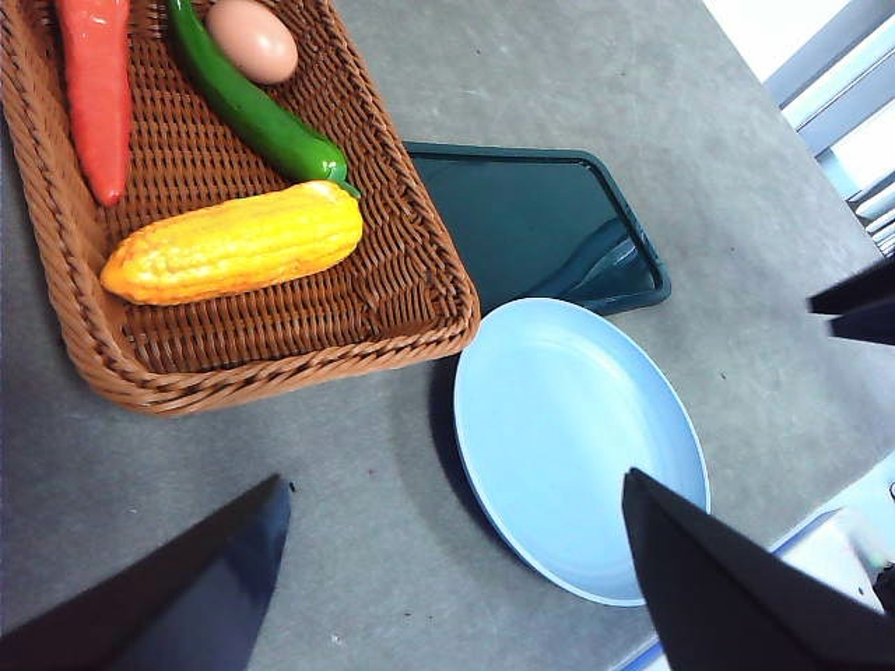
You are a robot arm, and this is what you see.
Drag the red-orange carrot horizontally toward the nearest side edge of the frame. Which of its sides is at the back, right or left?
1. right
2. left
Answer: 1.
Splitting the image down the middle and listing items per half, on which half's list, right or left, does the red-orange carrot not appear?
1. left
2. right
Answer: 2.
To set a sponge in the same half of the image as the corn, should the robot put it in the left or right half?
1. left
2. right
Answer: 1.
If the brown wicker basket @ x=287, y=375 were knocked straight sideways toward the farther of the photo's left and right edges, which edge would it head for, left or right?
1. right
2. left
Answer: 1.
